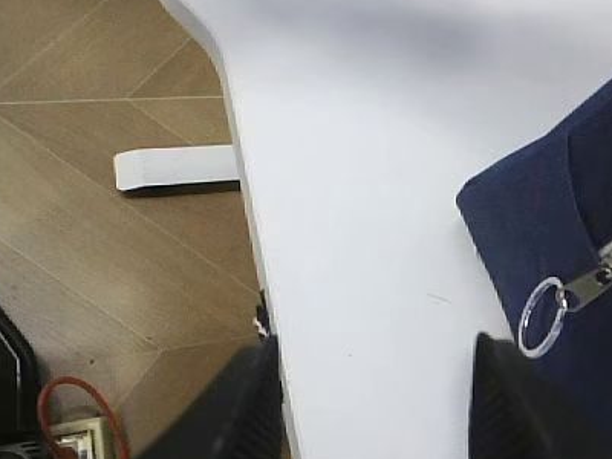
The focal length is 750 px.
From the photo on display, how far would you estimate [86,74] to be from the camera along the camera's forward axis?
1186 mm

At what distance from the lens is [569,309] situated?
25.8 centimetres

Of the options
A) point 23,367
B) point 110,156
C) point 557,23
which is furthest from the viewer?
point 110,156

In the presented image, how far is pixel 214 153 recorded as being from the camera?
1145 mm

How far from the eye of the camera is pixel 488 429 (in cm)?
10.4

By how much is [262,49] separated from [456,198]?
0.415 ft

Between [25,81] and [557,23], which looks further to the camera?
[25,81]

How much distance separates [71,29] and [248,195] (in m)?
0.975

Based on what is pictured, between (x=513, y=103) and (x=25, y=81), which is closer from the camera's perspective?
(x=513, y=103)

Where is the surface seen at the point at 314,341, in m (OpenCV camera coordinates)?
(0.004, 0.048, 0.321)

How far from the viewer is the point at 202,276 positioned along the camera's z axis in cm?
108.8

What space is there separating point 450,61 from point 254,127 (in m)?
0.118

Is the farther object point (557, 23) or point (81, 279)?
point (81, 279)

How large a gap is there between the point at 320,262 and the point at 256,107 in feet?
0.276

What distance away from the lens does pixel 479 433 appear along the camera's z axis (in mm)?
110

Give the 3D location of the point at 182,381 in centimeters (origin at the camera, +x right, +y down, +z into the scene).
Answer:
(-16.3, 20.3, 102.6)

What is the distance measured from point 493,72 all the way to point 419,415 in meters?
0.193

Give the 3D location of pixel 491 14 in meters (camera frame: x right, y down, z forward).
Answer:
(0.106, -0.123, 0.423)

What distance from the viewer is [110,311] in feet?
3.426

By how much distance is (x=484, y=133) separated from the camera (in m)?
0.385

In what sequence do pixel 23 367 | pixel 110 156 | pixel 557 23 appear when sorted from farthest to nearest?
pixel 110 156 → pixel 23 367 → pixel 557 23

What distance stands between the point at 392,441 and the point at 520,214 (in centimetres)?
11.2

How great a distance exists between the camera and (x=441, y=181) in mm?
367
